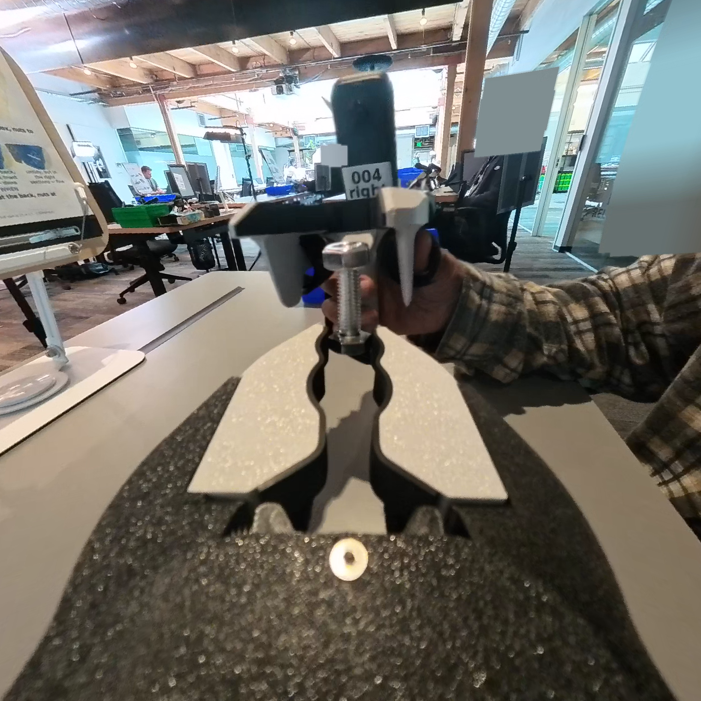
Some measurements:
camera depth of the surface at x=298, y=22:
135.2 in
true distance the surface at x=404, y=355 to the surface at x=580, y=35:
222.0 in
the surface at x=340, y=432 range from camera:
11.5 in
depth diff the surface at x=580, y=35 - the surface at x=467, y=458:
135.3 in
relative depth the surface at x=665, y=527 wrt the surface at x=404, y=355:
3.7 in
